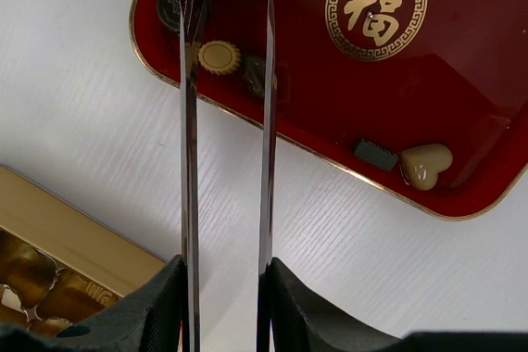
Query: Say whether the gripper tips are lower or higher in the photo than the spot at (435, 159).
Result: The gripper tips are lower in the photo.
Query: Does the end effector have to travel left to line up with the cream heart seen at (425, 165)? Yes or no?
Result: no
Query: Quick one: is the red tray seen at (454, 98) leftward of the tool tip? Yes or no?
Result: no
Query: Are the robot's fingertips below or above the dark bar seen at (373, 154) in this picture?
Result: The robot's fingertips appear below the dark bar seen at (373, 154) in the picture.
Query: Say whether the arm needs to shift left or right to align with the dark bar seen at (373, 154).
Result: Right, that's it.
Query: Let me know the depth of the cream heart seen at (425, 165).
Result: About 21.6 cm.
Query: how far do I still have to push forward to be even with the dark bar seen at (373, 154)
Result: 8.8 cm in the pointing direction.
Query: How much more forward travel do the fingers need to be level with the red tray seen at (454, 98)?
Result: The red tray seen at (454, 98) is 10.9 cm ahead.
